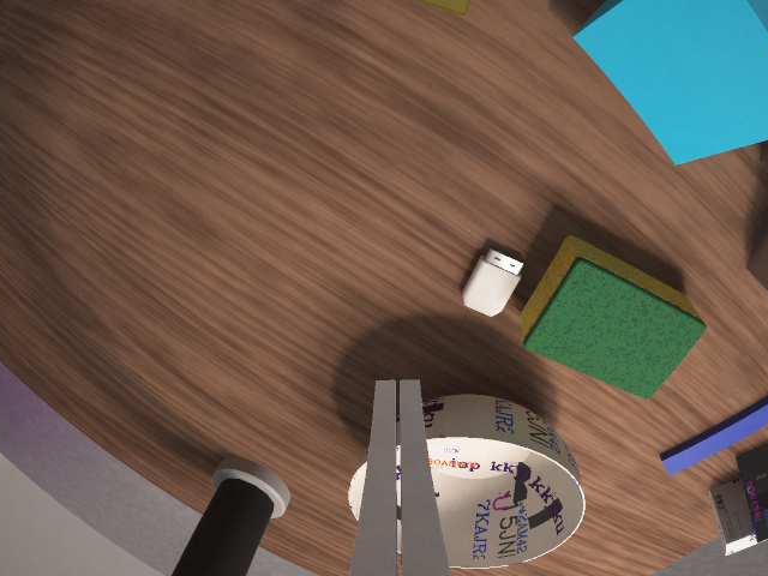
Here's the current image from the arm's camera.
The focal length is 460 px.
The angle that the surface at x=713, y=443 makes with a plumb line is 89 deg.
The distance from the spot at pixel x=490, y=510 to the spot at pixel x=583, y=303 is 9 inches.
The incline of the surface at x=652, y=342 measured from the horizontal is 0 deg.
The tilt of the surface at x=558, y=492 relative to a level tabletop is 67 deg.
